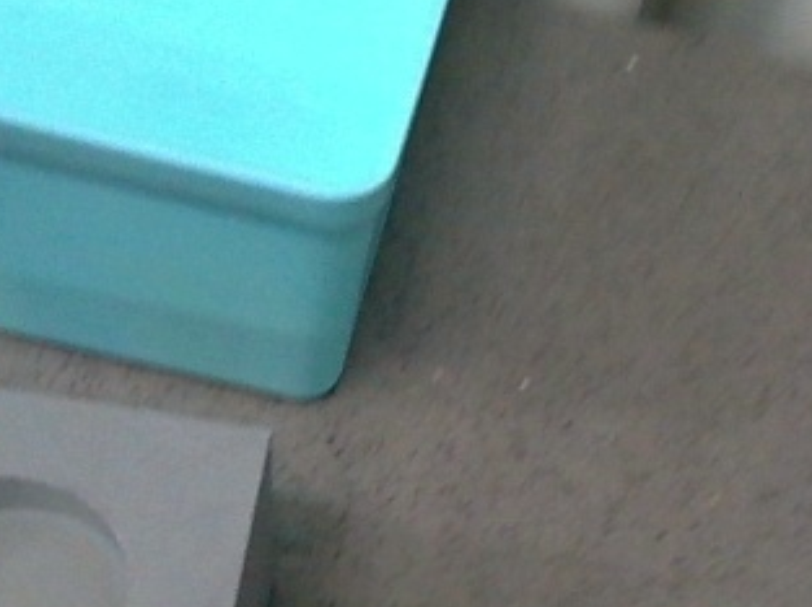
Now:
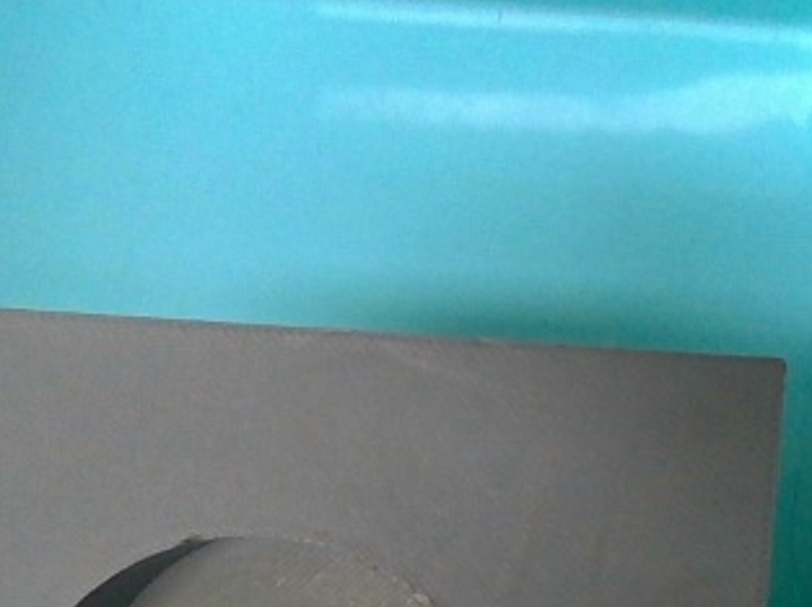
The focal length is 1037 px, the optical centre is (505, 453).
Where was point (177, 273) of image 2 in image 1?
out of view
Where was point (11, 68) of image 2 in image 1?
out of view
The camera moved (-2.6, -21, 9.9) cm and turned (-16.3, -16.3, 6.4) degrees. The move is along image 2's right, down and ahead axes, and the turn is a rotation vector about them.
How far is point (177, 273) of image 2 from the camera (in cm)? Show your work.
In image 1: out of view, so can't triangulate
Estimated depth ≈ 25.1 cm
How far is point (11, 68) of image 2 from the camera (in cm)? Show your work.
In image 1: out of view, so can't triangulate
Estimated depth ≈ 27.1 cm
